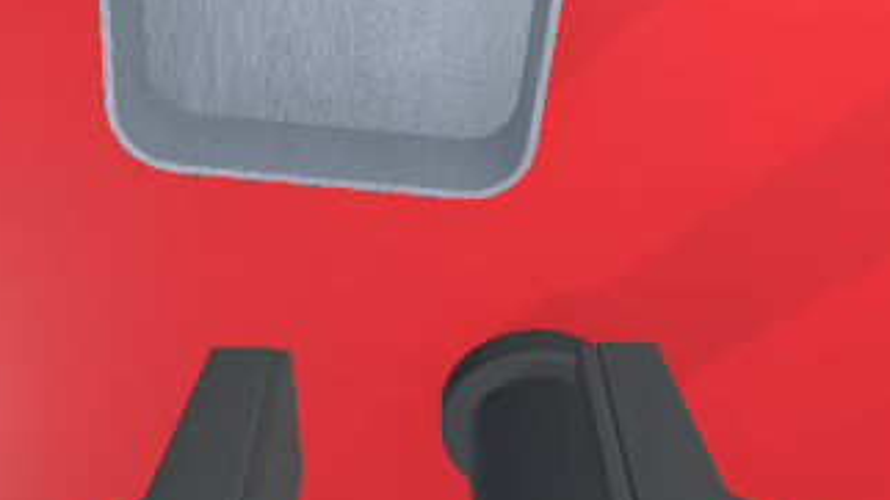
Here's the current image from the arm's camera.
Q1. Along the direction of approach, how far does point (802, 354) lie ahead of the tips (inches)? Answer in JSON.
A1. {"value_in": 12.3}

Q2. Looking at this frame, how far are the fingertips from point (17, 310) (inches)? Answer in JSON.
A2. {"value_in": 16.4}

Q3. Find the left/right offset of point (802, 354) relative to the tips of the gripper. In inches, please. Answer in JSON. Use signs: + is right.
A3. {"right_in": 6.9}

